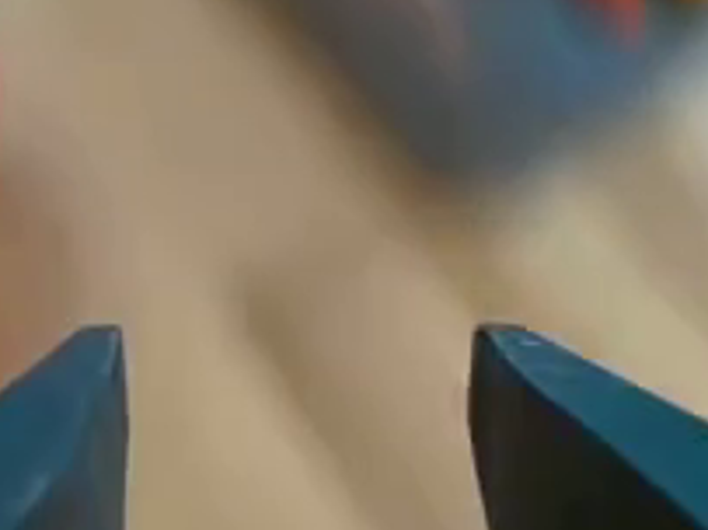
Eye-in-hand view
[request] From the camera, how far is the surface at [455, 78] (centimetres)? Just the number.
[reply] 26.2
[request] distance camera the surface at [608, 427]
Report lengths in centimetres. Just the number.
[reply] 8.6
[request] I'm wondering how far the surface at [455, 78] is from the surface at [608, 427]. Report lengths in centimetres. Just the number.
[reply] 18.5
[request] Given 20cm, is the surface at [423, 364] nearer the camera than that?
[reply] no
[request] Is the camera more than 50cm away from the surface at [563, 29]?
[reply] no
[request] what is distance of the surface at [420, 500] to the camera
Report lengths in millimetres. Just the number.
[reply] 226
